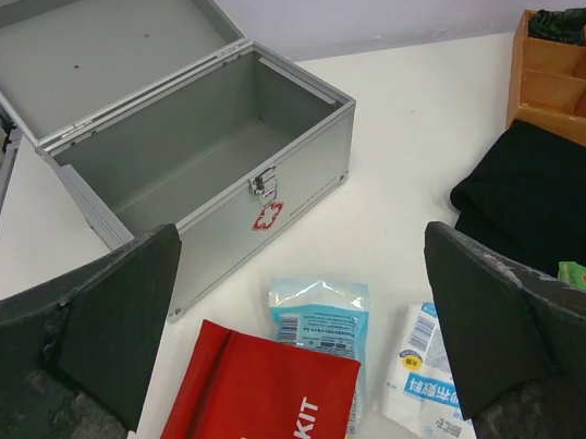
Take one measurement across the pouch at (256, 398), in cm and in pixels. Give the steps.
Real size ~ 13.0 cm
Endpoints: (183, 379), (347, 423)
Size in the image = sqrt((347 - 183)**2 + (423 - 379)**2) = 170 px
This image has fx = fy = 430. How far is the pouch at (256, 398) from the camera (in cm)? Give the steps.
Depth = focal length * real size / size in the image = 430 * 13.0 / 170 = 32.9 cm
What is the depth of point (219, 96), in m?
0.497
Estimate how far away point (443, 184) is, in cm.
50.2
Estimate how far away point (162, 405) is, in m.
0.347
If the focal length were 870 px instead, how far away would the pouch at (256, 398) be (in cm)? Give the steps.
Depth = focal length * real size / size in the image = 870 * 13.0 / 170 = 66.5 cm
